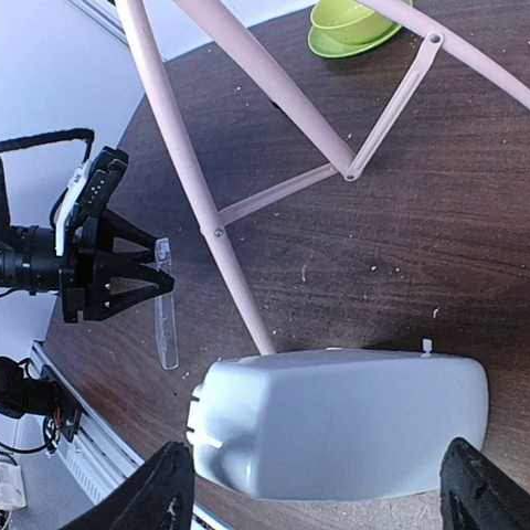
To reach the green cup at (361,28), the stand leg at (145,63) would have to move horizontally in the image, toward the right.
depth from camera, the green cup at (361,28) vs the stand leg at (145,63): farther
